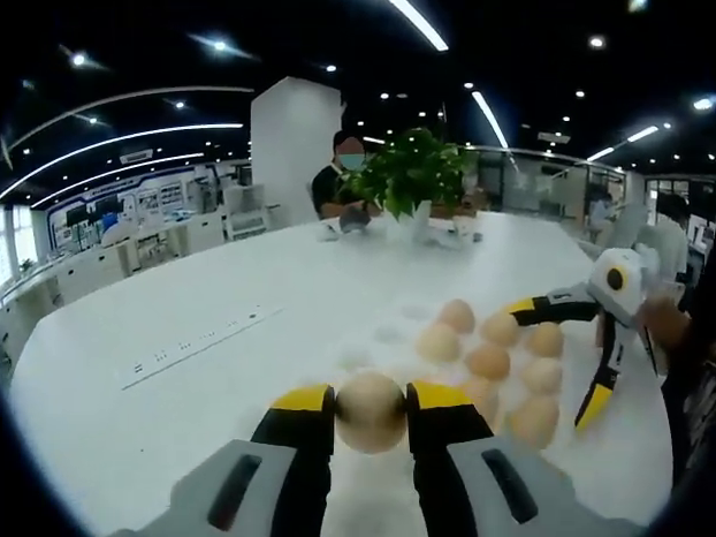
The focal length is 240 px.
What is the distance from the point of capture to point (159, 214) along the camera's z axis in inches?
85.15

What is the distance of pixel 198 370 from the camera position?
0.731 ft

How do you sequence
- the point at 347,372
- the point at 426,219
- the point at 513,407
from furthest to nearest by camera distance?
the point at 426,219 > the point at 347,372 > the point at 513,407

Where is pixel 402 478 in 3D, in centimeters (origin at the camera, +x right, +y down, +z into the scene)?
(2.4, 12.0, 9.9)

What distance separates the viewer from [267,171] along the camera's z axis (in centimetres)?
316.4

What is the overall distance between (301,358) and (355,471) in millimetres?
161

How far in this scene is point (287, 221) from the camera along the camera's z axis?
292.5 cm

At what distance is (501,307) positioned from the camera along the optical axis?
333 mm

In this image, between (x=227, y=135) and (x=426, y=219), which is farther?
(x=227, y=135)

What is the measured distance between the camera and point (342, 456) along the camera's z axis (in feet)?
0.38

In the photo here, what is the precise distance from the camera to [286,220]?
2915 mm

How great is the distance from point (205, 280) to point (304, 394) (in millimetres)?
518

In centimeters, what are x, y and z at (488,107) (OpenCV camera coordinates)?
(234.7, -293.8, 325.4)

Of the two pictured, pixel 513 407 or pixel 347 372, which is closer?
pixel 513 407

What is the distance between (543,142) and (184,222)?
6.60m

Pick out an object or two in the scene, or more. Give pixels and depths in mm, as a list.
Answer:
- power strip (193, 348): 260 mm
- tan egg (370, 413): 94 mm
- seated person (343, 175): 737 mm
- potted plant (414, 169): 563 mm

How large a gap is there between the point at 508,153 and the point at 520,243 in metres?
5.30

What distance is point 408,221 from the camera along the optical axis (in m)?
0.67
